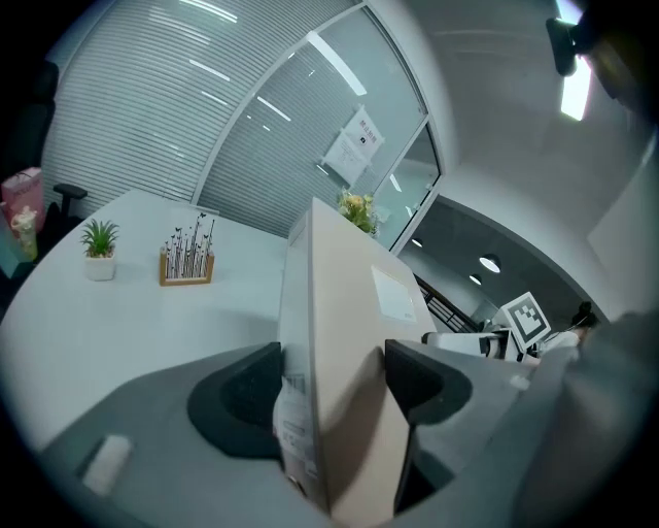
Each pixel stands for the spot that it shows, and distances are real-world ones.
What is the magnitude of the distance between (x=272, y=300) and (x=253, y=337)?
11.9 cm

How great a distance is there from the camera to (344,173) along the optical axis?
0.946 m

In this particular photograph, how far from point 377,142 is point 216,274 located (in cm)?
123.2

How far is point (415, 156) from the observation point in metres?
1.209

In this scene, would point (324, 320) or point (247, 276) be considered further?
point (247, 276)

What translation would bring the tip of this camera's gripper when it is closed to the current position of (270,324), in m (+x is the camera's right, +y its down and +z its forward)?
(-0.125, 0.060, 0.170)

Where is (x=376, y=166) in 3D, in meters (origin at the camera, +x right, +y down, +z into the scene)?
(0.344, -0.754, 1.036)

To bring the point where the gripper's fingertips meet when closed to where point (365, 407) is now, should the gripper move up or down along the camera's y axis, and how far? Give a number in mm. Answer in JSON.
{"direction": "down", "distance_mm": 22}

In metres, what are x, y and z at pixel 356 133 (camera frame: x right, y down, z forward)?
(0.164, -0.842, 0.805)

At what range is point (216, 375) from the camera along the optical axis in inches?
1.57

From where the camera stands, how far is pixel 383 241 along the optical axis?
178.4 cm

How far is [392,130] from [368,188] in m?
0.498

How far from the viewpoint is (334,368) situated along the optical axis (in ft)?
0.224

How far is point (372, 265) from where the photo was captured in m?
0.126

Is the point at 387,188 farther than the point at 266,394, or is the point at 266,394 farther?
the point at 387,188

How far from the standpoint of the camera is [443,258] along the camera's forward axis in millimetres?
4664

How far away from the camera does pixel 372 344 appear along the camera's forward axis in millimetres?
91

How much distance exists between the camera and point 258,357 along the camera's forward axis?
0.199 ft

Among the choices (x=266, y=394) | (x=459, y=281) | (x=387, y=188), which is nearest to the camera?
(x=266, y=394)

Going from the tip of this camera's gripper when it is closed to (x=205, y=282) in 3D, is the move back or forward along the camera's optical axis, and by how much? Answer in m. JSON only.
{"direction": "forward", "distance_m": 0.148}

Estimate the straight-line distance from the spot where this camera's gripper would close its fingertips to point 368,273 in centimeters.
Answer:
5.3

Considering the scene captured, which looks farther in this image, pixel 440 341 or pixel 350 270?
pixel 440 341

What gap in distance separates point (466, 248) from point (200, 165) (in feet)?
19.192

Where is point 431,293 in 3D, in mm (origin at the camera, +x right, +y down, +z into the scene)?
(1229, 333, 1687)

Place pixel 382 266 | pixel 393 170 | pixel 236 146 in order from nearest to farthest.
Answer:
1. pixel 382 266
2. pixel 236 146
3. pixel 393 170

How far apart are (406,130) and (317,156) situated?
0.841 metres

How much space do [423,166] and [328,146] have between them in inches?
47.63
